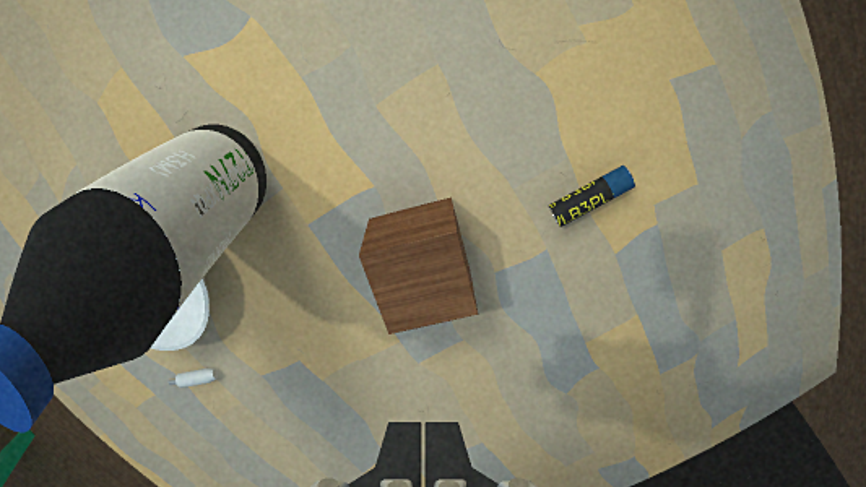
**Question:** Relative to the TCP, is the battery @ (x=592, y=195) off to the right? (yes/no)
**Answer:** yes

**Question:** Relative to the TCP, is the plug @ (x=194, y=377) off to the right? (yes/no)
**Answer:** no

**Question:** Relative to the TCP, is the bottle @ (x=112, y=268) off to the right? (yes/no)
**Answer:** no

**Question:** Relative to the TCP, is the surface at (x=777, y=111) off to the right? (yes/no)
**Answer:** yes

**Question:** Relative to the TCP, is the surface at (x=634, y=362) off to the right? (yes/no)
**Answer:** yes

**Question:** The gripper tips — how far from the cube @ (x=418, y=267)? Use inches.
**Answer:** It measures 4.4in.

